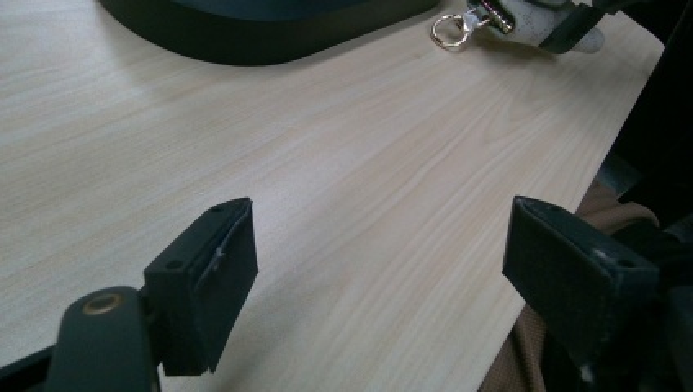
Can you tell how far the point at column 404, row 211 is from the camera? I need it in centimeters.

Roughly 18.2 cm

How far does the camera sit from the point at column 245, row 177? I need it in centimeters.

Roughly 16.3 cm

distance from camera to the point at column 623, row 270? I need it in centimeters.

Roughly 6.2 cm

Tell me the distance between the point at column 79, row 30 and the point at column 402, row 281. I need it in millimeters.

Roughly 200 mm

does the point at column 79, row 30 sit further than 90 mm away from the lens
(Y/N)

Y

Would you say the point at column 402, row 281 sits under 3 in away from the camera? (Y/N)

N

